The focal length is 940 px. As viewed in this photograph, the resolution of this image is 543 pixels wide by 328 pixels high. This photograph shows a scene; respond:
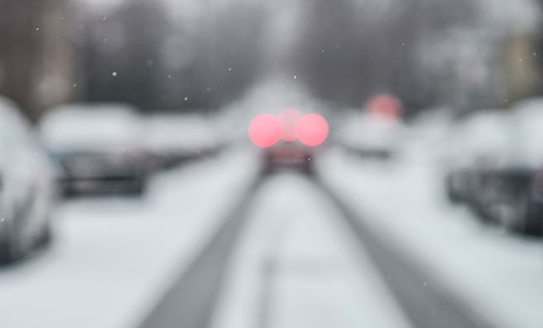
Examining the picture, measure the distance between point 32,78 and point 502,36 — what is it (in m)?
27.8

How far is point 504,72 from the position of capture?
5813cm

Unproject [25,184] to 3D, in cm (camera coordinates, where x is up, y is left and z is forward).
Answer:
(-24, 288, 1102)

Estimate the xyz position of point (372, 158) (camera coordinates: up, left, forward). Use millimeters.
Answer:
(231, -4129, 38635)

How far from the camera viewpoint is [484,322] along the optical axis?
7402 mm

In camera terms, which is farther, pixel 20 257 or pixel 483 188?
pixel 483 188

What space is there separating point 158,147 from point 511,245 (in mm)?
19357

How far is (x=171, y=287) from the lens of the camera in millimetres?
9138

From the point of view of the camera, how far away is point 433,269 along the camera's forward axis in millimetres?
10379

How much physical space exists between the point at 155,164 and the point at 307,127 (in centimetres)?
500

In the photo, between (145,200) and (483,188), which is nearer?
(483,188)

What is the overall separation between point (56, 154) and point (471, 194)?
7.49 m

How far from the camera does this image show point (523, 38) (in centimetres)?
5475

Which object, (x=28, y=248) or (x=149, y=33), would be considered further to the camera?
(x=149, y=33)

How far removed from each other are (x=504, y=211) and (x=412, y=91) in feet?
183

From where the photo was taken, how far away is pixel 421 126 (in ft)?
189

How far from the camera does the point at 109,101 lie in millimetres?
55603

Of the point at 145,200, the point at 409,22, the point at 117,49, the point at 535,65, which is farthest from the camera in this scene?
the point at 117,49

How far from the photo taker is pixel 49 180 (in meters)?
12.6

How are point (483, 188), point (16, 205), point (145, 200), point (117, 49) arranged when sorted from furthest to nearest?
point (117, 49)
point (145, 200)
point (483, 188)
point (16, 205)

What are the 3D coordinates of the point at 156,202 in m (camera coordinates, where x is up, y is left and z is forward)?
(-0.82, 2.44, 20.09)

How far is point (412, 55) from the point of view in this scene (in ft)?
202

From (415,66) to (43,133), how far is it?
48087mm
